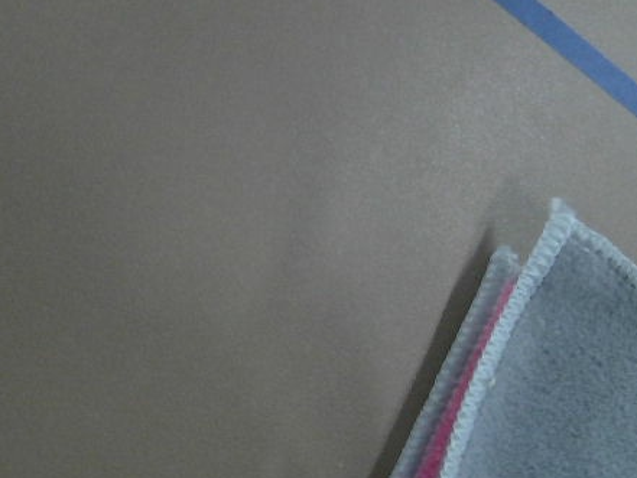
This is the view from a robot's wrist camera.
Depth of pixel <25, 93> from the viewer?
Pixel <25, 93> sits about 15.3 centimeters away.
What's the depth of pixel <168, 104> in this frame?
16.4 centimeters from the camera.
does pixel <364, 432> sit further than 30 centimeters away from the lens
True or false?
false
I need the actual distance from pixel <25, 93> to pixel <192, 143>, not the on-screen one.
It comes to 3.7 centimeters.
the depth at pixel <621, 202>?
The camera is 20.8 centimeters from pixel <621, 202>.
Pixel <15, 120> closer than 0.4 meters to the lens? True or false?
true
